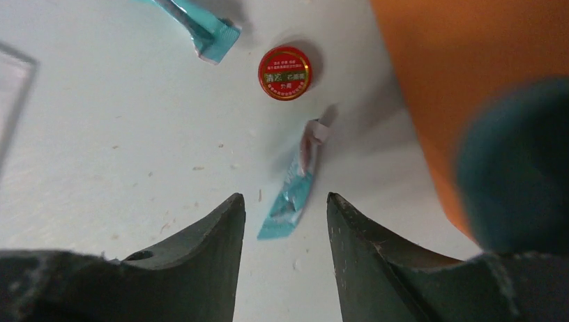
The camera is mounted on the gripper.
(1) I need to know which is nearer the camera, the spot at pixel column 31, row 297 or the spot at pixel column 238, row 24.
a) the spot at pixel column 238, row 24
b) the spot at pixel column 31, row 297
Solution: b
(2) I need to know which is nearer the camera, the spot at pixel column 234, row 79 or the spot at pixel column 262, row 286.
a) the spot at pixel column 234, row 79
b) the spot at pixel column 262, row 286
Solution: a
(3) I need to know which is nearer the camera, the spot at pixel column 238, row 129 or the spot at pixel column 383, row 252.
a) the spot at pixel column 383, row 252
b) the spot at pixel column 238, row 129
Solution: a
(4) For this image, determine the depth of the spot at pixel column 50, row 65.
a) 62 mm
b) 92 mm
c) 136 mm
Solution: c
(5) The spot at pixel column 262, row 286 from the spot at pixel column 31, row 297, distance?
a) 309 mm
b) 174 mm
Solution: b
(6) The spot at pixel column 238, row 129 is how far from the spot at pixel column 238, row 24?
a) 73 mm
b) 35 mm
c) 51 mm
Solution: c
